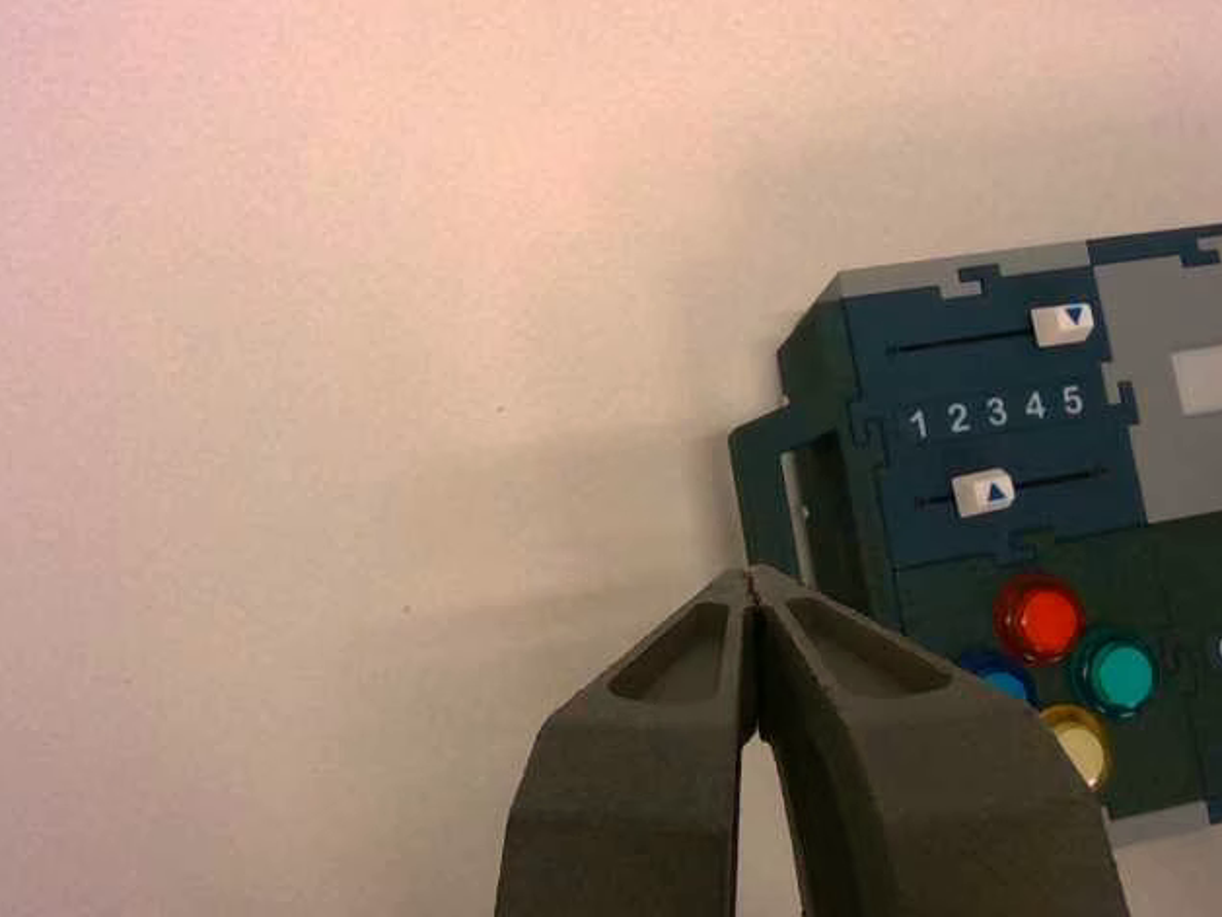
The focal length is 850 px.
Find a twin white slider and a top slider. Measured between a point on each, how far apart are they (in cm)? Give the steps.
Twin white slider: at (985, 493), depth ≈ 28.7 cm
Top slider: at (1065, 324), depth ≈ 29.7 cm
Offset across the image ≈ 6.8 cm
Depth offset = 29.7 - 28.7 = 1.0 cm
Distance = √(offset across the image² + depth offset²) = √(6.8² + 1.0²) = 6.9 cm
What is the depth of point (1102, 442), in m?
0.31
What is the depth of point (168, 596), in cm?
34.9
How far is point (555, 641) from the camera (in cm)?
36.4
